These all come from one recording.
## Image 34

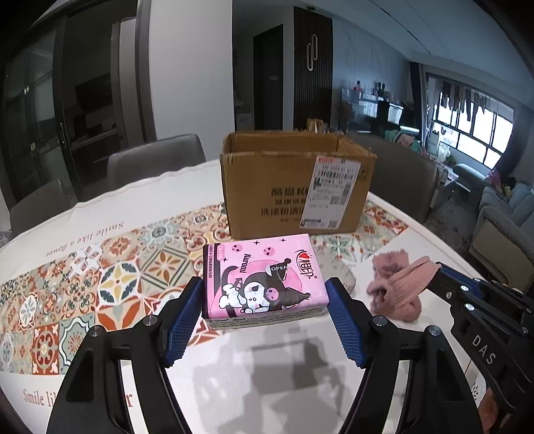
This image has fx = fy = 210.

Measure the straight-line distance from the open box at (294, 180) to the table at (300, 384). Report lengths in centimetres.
25.9cm

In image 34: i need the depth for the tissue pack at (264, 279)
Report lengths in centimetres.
11.3cm

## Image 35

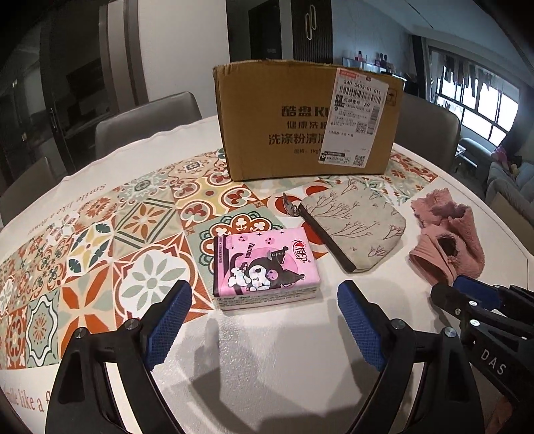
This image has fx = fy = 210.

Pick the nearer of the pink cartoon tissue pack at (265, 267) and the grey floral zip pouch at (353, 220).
the pink cartoon tissue pack

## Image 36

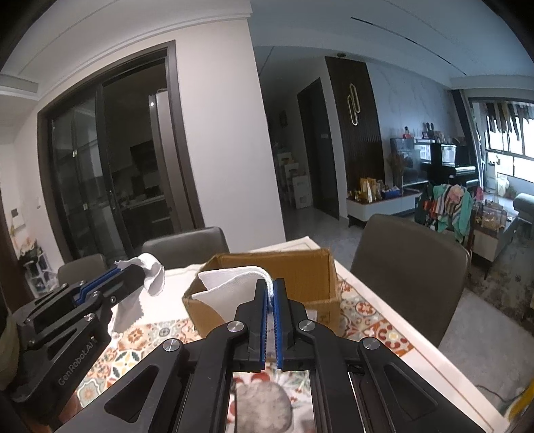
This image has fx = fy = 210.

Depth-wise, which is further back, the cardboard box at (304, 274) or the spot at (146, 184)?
the spot at (146, 184)

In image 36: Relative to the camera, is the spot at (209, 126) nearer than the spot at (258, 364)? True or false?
false

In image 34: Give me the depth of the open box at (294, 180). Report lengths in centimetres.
28.5cm

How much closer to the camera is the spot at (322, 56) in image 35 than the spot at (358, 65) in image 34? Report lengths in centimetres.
32.6cm

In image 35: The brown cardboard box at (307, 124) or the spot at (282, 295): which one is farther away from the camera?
the brown cardboard box at (307, 124)

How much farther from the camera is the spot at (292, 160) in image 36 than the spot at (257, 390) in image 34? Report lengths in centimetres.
392.1cm

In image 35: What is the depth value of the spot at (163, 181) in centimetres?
28.7cm

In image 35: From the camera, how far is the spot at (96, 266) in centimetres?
16.9cm

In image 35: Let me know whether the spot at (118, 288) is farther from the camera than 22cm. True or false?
false

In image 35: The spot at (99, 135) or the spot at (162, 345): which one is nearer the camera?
the spot at (162, 345)

